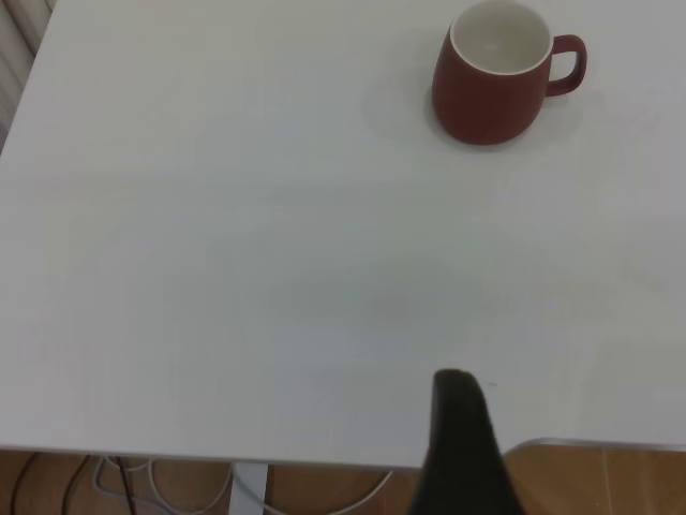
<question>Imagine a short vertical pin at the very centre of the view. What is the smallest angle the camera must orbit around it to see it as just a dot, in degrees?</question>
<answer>26 deg</answer>
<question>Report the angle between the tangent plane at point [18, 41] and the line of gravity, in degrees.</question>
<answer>5 deg</answer>
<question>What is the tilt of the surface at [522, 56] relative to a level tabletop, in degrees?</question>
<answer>59 deg</answer>
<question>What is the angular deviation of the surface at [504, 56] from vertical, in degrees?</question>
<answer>45 deg</answer>
